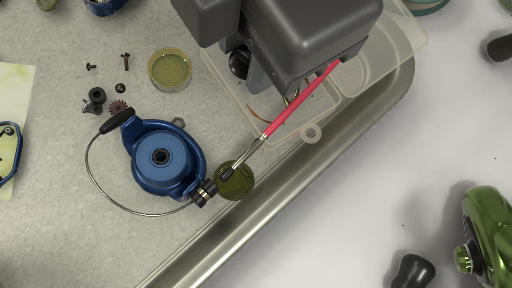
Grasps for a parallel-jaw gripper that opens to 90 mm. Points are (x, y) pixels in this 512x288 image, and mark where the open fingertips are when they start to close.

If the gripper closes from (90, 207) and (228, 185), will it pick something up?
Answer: Yes

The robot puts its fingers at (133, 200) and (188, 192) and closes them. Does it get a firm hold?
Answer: No

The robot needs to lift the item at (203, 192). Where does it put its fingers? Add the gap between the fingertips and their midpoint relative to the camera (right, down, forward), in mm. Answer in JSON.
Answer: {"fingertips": [[147, 234], [172, 116]], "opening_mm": 80, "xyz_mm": [-63, 19, 308]}

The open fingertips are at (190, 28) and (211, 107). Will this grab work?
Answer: No

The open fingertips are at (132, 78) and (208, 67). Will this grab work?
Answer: No

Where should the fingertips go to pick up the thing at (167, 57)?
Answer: [[168, 104], [169, 41]]

